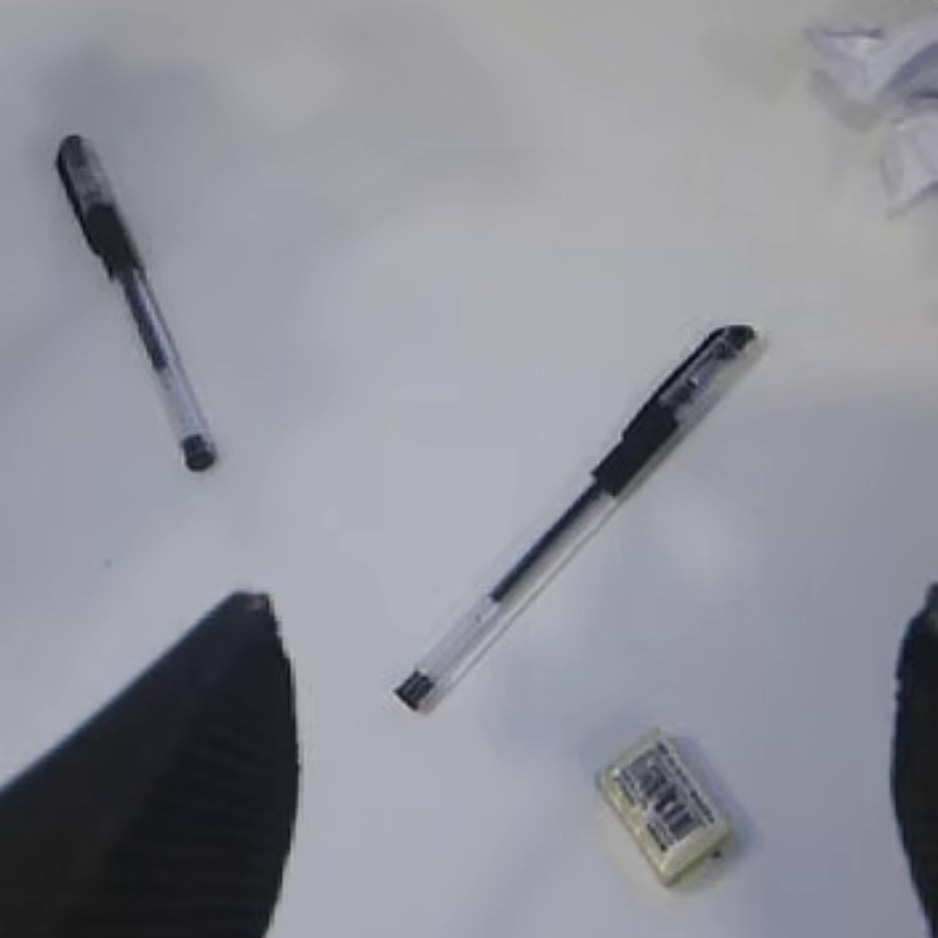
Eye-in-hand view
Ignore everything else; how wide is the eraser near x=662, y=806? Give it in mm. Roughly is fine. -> About 24 millimeters
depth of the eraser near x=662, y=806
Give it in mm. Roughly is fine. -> About 334 millimeters
